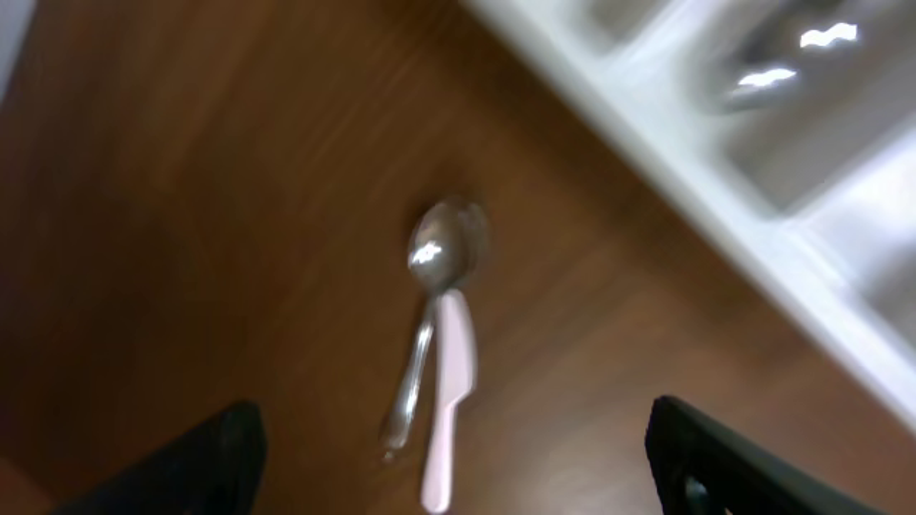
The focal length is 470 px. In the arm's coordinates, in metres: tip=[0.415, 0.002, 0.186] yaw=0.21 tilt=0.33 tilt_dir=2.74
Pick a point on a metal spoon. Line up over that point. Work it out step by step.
Metal spoon: pixel (447, 251)
Where the gripper would land: (546, 234)
Gap right in the image ≈ -0.059 m
Gap up in the image ≈ -0.015 m
Image right, in the arm's axes = (cos(yaw), sin(yaw)) = (cos(0.21), sin(0.21)) = (0.978, 0.208)
Image up, in the arm's axes = (-sin(yaw), cos(yaw)) = (-0.208, 0.978)
Move = gap right × image right + gap up × image up = -0.059 × (0.978, 0.208) + (-0.015) × (-0.208, 0.978) = (-0.055, -0.027) m
New position = tip + move = (0.415, 0.002) + (-0.055, -0.027) = (0.360, -0.025) m
Distance to move = √((-0.055)² + (-0.027)²) = 0.061 m
Already lined up (within 0.02 m)? 0.061 ≥ 0.02, so no
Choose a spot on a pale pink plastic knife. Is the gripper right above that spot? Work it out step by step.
Pale pink plastic knife: pixel (455, 352)
Where the gripper would land: (546, 234)
Gap right in the image ≈ -0.054 m
Gap up in the image ≈ -0.084 m
Image right, in the arm's axes = (cos(yaw), sin(yaw)) = (cos(0.21), sin(0.21)) = (0.978, 0.208)
Image up, in the arm's axes = (-sin(yaw), cos(yaw)) = (-0.208, 0.978)
Move = gap right × image right + gap up × image up = -0.054 × (0.978, 0.208) + (-0.084) × (-0.208, 0.978) = (-0.035, -0.093) m
New position = tip + move = (0.415, 0.002) + (-0.035, -0.093) = (0.380, -0.091) m
Distance to move = √((-0.035)² + (-0.093)²) = 0.099 m
Lined up (within 0.02 m)? 0.099 ≥ 0.02, so no
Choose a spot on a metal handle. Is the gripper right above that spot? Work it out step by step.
Metal handle: pixel (395, 434)
Where the gripper would land: (546, 234)
Gap right in the image ≈ -0.099 m
Gap up in the image ≈ -0.158 m
Image right, in the arm's axes = (cos(yaw), sin(yaw)) = (cos(0.21), sin(0.21)) = (0.978, 0.208)
Image up, in the arm's axes = (-sin(yaw), cos(yaw)) = (-0.208, 0.978)
Move = gap right × image right + gap up × image up = -0.099 × (0.978, 0.208) + (-0.158) × (-0.208, 0.978) = (-0.064, -0.175) m
New position = tip + move = (0.415, 0.002) + (-0.064, -0.175) = (0.351, -0.173) m
Distance to move = √((-0.064)² + (-0.175)²) = 0.186 m
Lined up (within 0.02 m)? 0.186 ≥ 0.02, so no
